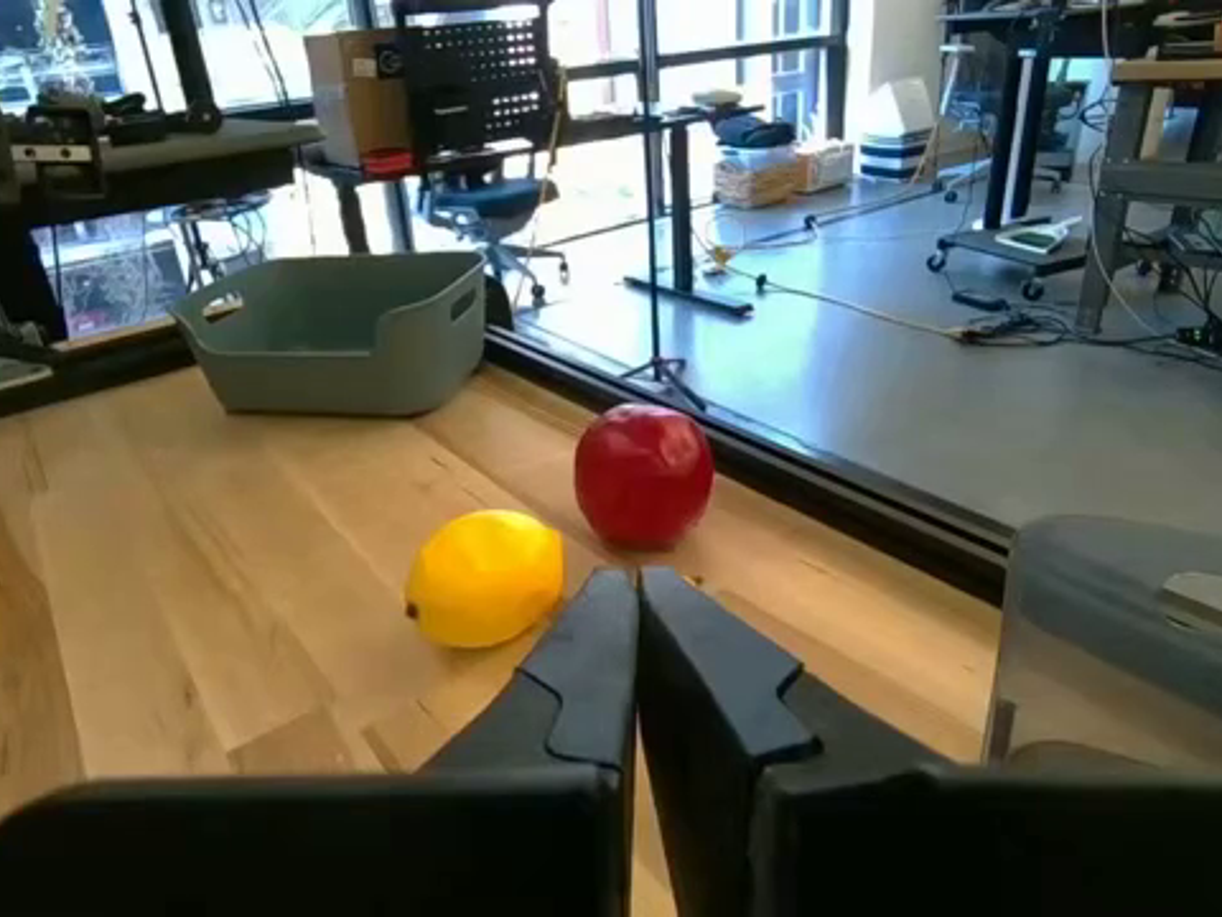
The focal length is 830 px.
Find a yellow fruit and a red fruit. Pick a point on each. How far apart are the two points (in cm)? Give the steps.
Yellow fruit: pixel (487, 571), depth ≈ 31.8 cm
Red fruit: pixel (645, 472), depth ≈ 36.7 cm
Offset across the image ≈ 7.5 cm
Depth offset = 36.7 - 31.8 = 4.9 cm
Distance = √(offset across the image² + depth offset²) = √(7.5² + 4.9²) = 9.0 cm
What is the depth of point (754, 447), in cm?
44.0
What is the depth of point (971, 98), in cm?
461.8
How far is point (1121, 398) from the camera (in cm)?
244.2
